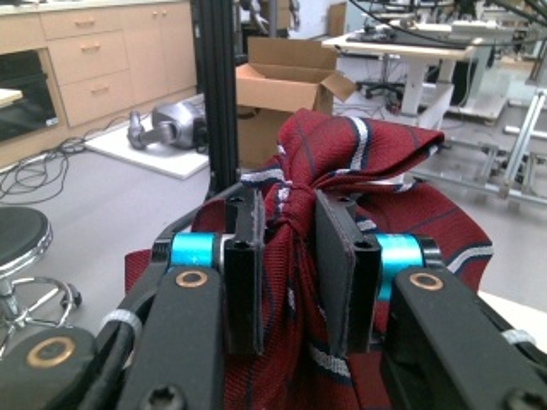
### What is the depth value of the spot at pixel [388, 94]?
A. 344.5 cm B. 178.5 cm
A

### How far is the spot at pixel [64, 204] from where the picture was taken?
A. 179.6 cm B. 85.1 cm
A

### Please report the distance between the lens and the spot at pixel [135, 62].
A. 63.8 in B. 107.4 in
B

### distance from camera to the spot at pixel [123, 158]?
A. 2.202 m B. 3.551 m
A

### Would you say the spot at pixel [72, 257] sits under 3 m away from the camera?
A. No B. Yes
B

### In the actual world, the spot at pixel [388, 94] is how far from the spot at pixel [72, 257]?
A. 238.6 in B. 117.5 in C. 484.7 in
B

